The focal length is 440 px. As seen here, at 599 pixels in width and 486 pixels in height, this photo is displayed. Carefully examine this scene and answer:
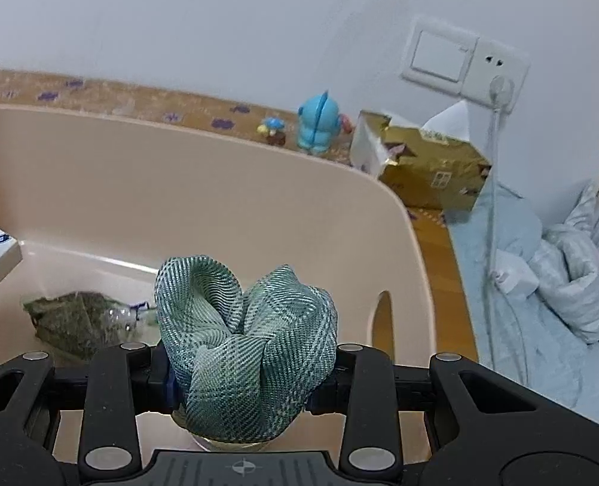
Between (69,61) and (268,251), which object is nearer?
(268,251)

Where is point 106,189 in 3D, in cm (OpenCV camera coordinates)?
(-13.1, -3.6, 28.3)

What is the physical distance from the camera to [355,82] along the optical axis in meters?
0.572

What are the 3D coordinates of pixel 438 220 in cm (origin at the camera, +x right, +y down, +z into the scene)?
(15.3, -2.3, 47.2)

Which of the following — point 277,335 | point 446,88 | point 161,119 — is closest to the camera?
point 277,335

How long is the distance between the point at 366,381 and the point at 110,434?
4.9 centimetres

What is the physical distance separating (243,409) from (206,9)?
21.96 inches

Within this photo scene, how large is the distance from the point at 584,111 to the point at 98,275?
67.3cm

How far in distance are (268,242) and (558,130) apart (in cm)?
53.1

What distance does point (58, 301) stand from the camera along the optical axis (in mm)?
250

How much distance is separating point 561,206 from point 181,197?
0.644 m

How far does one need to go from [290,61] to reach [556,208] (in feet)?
1.613

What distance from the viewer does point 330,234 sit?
0.286 metres

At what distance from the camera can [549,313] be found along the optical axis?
19.37 inches

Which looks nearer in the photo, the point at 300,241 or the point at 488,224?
the point at 300,241

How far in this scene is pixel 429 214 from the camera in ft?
1.563

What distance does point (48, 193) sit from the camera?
28.7 cm

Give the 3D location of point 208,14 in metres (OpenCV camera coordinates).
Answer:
(-0.114, -0.301, 0.524)

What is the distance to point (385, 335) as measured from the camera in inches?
9.01

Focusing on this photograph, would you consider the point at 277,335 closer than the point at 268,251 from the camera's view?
Yes

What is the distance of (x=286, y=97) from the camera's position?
0.592 metres

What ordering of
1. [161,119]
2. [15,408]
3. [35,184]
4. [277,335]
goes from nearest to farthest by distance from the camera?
[15,408] → [277,335] → [35,184] → [161,119]

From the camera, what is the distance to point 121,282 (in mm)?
305
